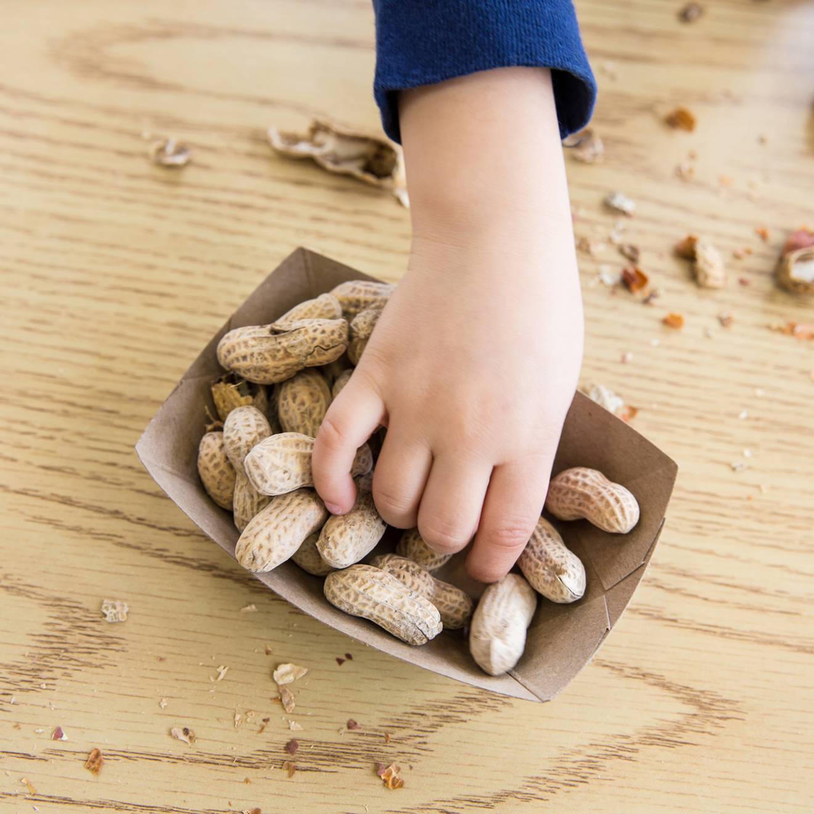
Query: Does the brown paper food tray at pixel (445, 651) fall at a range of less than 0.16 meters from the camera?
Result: no
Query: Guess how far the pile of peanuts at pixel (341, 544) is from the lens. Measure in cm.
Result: 30.5
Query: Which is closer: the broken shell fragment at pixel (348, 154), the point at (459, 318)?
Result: point at (459, 318)
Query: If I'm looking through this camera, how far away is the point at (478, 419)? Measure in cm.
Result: 30.3
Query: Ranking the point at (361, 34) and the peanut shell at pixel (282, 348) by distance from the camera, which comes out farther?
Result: point at (361, 34)
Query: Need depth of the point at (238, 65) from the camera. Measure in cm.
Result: 42.4
